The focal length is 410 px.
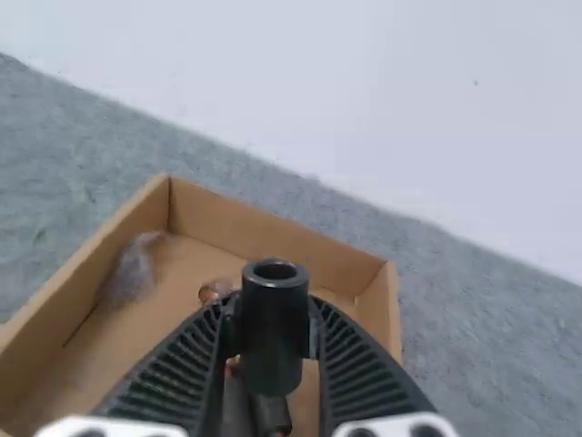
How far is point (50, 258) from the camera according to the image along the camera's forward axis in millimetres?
267

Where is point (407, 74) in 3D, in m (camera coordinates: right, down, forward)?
(0.113, -0.133, 0.385)

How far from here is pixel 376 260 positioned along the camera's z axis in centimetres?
30.8

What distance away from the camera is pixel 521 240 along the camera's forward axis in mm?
474

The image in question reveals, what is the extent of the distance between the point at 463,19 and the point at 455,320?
0.870ft

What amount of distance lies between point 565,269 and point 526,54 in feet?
0.86

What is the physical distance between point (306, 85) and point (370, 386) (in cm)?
36.8

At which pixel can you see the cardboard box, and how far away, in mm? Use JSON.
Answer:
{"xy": [264, 231], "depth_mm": 307}

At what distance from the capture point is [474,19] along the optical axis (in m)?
0.35

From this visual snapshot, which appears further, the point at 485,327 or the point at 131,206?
the point at 485,327

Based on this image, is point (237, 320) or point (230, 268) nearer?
point (237, 320)

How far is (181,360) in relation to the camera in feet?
0.30

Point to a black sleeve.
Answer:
(273,281)

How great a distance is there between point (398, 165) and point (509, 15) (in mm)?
163

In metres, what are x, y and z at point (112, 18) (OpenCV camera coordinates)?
(-0.174, -0.197, 0.412)

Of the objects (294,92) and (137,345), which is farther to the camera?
(294,92)

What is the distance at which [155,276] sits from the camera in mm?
281

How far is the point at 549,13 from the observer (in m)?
0.34

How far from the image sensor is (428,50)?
0.37 m
